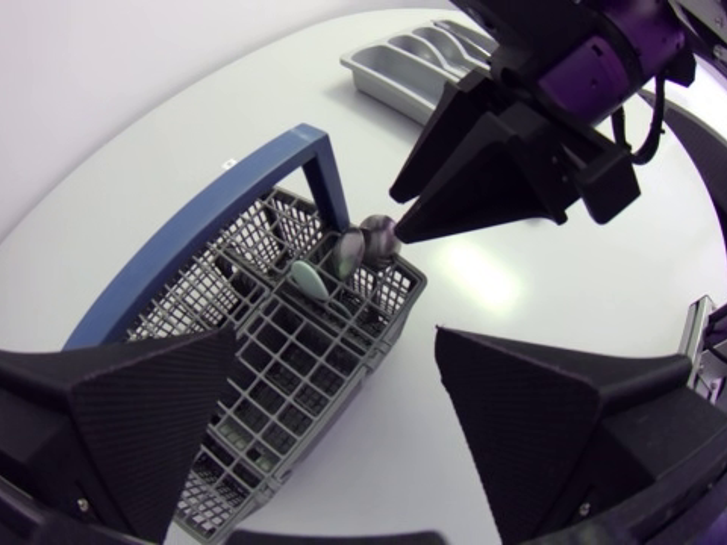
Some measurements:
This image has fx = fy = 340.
Between the spot at 329,11 and the spot at 244,206, the greater distance from the camera belongs to the spot at 329,11.
From the lens, the spot at 453,465 is about 263 millimetres away.
The distance from the camera to the spot at 390,55 comes out to 460 millimetres.
The picture puts the spot at 265,159 at a depth of 134 millimetres.
Between the spot at 591,41 and the spot at 570,273, the greater distance from the camera belongs to the spot at 570,273.
